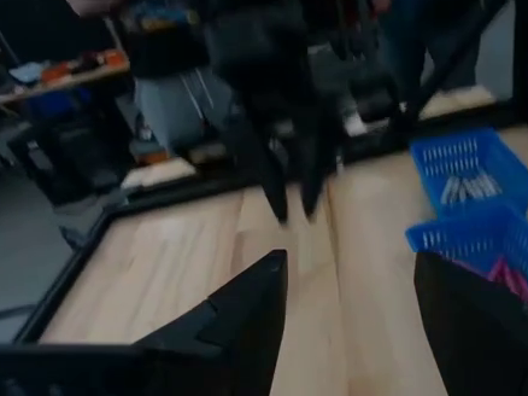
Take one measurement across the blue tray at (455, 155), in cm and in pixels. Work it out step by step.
Actual size ~ 11.8 cm
Opposite edges: (423, 185), (524, 167)
Apparent size = sqrt((524 - 423)**2 + (185 - 167)**2) = 103 px
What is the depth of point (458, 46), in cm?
55.4
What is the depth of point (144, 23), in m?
1.215
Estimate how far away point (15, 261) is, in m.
2.266
